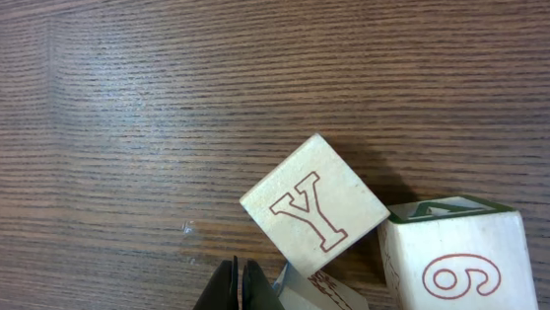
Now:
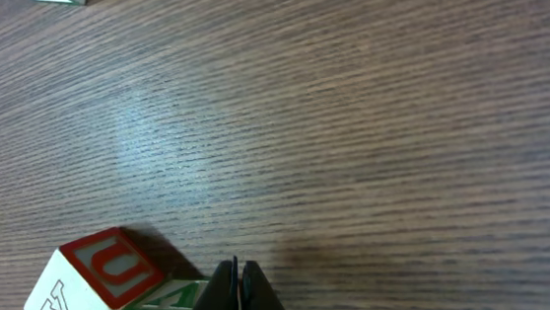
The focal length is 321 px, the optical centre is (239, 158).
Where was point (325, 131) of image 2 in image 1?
out of view
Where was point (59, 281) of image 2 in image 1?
[313, 174]
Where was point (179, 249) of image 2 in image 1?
[398, 170]
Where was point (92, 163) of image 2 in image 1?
[294, 60]
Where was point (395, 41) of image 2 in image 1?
out of view
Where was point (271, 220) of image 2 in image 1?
[527, 152]
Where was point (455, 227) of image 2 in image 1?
out of view
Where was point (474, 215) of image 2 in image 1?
out of view
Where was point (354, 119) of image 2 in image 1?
out of view
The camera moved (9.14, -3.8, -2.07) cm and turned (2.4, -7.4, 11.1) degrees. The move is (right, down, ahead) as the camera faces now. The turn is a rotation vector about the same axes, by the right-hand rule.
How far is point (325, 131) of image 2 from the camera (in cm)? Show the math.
Match in image 1: out of view, so can't triangulate
Depth ~ 10.2 cm
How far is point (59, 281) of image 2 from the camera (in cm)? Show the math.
Match in image 1: (313, 174)
Lens distortion: small
Corrected for the turn = (313, 174) rotated by (-2.4, 7.4, -11.1) degrees = (361, 169)
Disparity in x = 361 - 59 = 302 px
Pixels from centre = 361 - 239 = 122 px
Depth = (focal length * move right - pixels from centre * move ahead) / disparity = (321 * 9.14 - 122 * (-2.07)) / 302 = (2933.94 - (-252.54)) / 302 = 3186.48 / 302 = 10.6 cm
